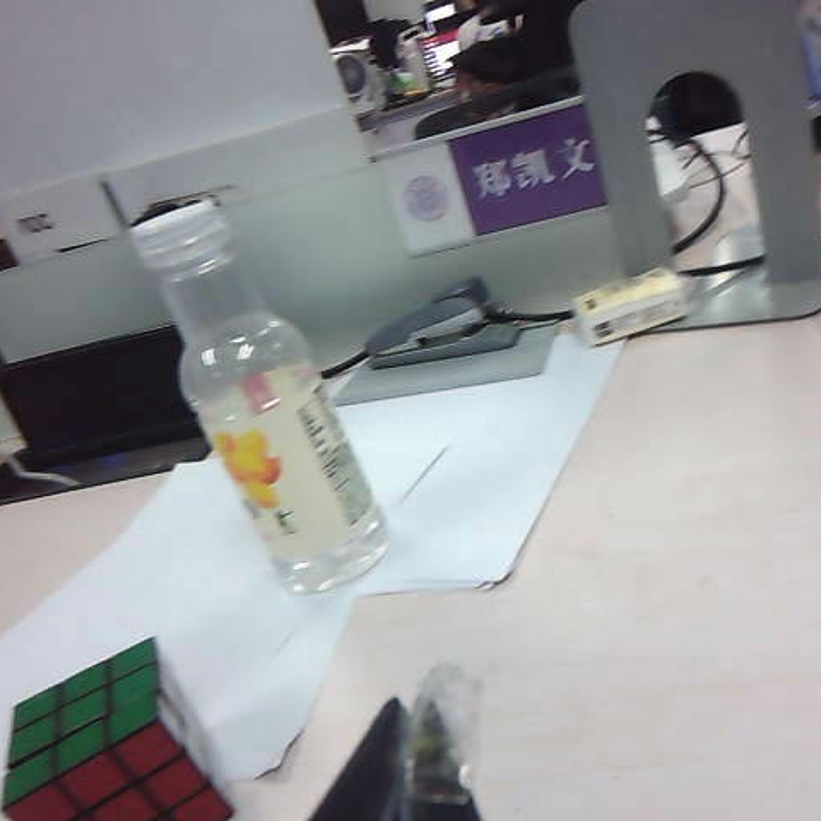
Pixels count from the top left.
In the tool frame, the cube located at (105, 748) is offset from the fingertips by 0.12 m left, 0.16 m down and 0.11 m forward.
